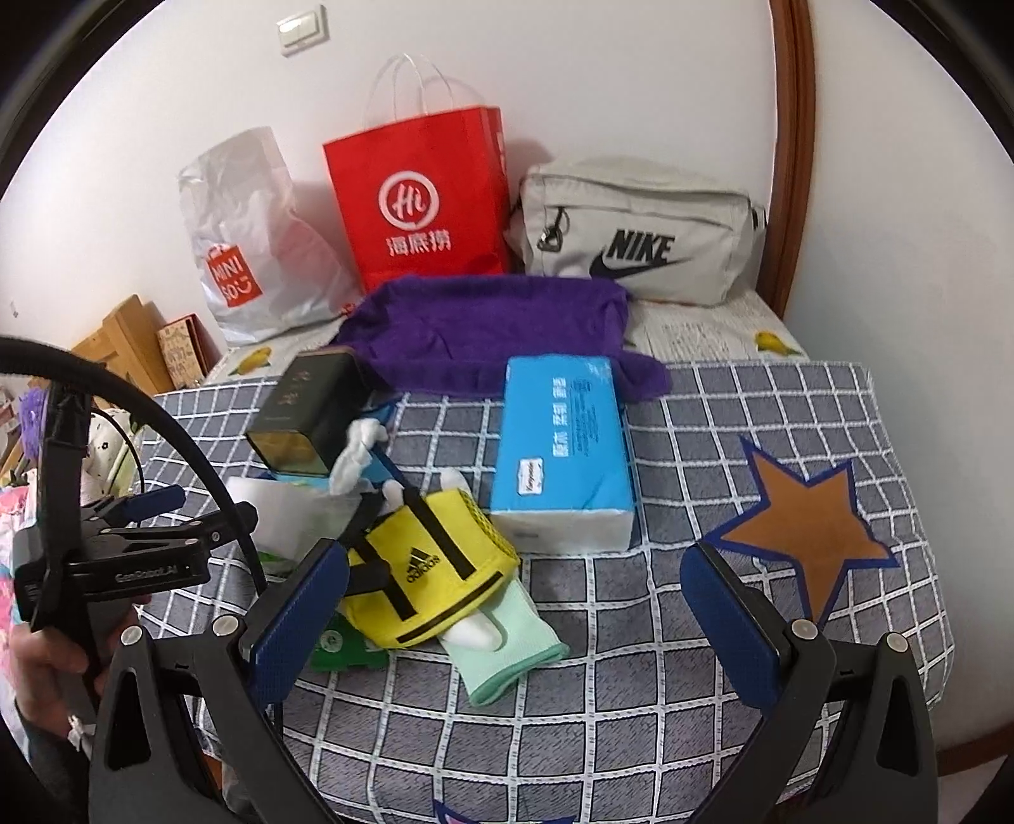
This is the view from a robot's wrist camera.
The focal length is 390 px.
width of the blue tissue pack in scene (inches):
3.4
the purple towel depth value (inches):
18.3
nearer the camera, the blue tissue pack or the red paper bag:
blue tissue pack
